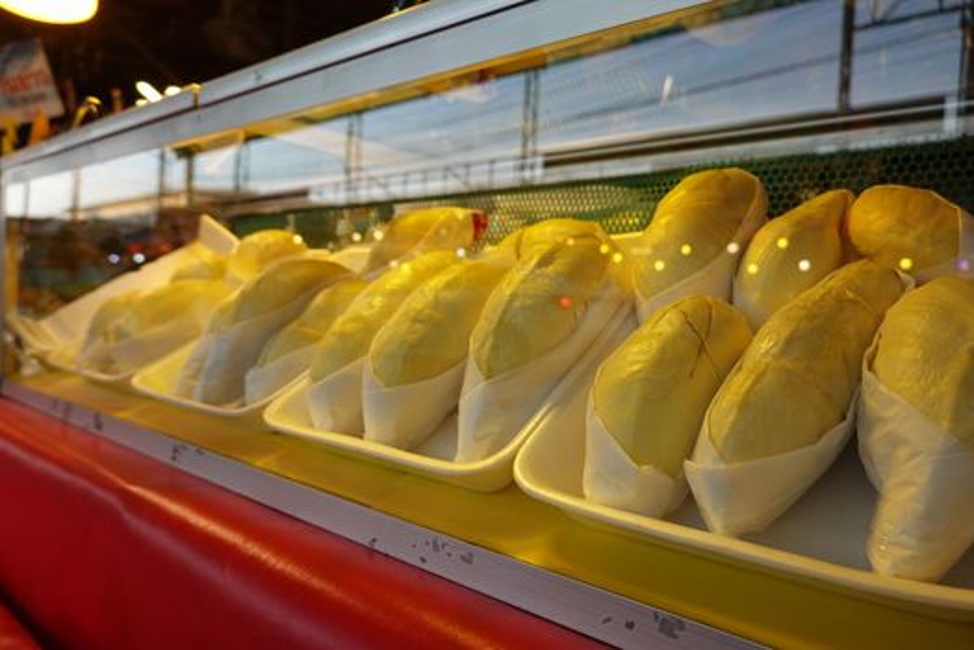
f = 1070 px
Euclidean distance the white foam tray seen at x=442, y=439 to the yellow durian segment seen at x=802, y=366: 0.248 m.
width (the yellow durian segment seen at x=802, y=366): 0.057 m.
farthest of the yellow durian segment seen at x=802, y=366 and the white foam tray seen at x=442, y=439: The white foam tray.
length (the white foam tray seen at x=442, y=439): 0.229 m.
